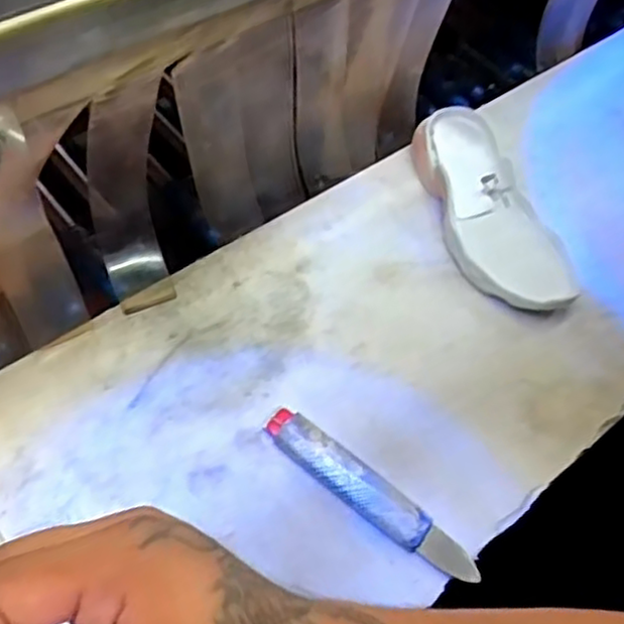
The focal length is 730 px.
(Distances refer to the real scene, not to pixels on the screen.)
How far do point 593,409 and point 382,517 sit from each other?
178 millimetres

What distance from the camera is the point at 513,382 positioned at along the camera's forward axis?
1.790 ft

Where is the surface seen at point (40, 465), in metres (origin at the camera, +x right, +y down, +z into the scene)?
(-0.176, 0.099, 0.469)

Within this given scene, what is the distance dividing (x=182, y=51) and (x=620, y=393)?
385 millimetres

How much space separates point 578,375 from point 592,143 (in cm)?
24.1

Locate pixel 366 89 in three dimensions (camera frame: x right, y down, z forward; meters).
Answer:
(0.044, -0.179, 0.583)

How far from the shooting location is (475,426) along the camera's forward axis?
0.528 meters

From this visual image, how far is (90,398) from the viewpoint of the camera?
0.500 m

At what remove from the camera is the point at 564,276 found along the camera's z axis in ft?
1.898

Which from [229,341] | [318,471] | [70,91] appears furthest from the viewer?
[229,341]

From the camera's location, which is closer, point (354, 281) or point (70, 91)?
point (70, 91)

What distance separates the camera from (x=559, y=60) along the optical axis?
765mm

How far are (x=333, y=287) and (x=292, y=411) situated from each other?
0.380 feet

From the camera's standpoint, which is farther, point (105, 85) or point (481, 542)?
point (481, 542)

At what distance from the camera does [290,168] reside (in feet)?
1.994

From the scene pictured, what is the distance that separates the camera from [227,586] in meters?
0.239

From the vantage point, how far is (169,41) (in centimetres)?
41.4

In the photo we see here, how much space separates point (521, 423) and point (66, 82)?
37.8 cm

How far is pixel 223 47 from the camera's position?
447 mm

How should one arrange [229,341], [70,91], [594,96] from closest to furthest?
[70,91] < [229,341] < [594,96]

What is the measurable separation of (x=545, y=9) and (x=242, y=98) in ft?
1.226

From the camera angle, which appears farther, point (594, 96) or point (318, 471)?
point (594, 96)

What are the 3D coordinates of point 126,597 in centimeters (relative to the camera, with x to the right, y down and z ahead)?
(-5.8, 9.0, 22.9)
